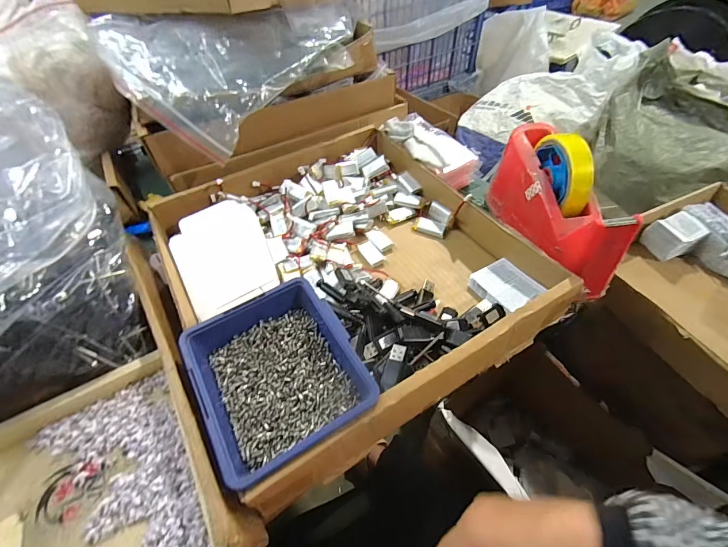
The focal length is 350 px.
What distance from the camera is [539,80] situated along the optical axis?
3.621 feet

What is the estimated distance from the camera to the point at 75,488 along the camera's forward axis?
28.1 centimetres

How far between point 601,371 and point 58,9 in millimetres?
1055

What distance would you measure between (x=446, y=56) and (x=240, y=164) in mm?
1290

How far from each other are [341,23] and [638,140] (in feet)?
3.029

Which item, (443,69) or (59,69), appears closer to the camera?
(59,69)

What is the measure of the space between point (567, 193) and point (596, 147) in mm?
923

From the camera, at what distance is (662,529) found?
0.209 metres

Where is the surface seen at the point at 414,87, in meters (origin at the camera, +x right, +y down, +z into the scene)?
(0.215, -0.783, 1.483)

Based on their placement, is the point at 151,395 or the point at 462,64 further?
the point at 462,64

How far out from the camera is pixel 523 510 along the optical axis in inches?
9.58

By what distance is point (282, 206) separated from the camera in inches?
18.64

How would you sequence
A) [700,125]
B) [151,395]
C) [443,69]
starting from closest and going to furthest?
[151,395] < [700,125] < [443,69]

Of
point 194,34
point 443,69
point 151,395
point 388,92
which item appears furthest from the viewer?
point 443,69

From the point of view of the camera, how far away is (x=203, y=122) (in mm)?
412

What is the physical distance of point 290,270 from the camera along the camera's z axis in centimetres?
40.1

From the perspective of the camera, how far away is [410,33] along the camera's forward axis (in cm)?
129.0

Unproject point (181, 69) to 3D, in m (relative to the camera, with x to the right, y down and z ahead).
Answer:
(-0.218, -0.243, 0.419)

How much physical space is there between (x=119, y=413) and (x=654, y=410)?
86.1 cm

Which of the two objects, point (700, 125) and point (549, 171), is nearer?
point (549, 171)

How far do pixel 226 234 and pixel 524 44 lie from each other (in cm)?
154.6

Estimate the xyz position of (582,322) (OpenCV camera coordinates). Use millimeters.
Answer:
(457, 103, 734)

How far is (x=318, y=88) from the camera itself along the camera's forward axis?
1.736 ft
